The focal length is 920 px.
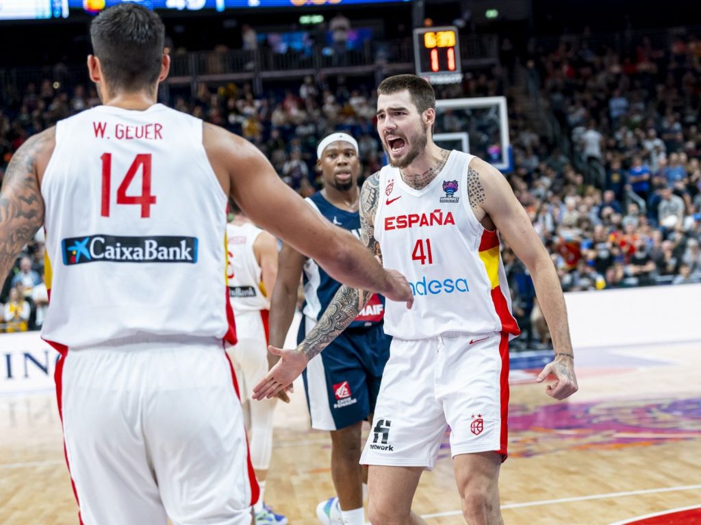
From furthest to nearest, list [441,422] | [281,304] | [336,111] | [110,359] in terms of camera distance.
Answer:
[336,111] → [281,304] → [441,422] → [110,359]

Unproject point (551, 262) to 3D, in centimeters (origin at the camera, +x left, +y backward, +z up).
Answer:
(-84, -388, 0)

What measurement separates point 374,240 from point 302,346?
685mm

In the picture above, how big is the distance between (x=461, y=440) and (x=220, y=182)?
1696 millimetres

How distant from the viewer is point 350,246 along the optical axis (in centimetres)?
280

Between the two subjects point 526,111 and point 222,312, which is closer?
point 222,312

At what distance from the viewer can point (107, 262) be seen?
2529mm

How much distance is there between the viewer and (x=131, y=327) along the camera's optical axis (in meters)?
2.48

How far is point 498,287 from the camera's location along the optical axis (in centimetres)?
411

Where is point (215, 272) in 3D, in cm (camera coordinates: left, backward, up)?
(39, -263, -3)

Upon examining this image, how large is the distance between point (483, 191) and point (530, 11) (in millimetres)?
23431

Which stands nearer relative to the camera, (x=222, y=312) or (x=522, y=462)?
(x=222, y=312)

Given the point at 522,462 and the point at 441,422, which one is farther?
the point at 522,462

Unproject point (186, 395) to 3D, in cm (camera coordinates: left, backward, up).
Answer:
(44, -250, -36)

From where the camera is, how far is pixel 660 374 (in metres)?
11.9

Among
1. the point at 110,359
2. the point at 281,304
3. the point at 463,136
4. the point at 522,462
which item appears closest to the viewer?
the point at 110,359

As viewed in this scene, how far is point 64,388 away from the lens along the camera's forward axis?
8.41 feet

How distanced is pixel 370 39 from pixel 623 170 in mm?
8962

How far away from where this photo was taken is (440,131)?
16078 millimetres

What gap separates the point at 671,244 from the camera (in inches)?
597

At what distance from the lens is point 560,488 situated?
6.40m

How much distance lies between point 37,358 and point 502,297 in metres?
10.3

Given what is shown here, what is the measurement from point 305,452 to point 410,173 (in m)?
4.67
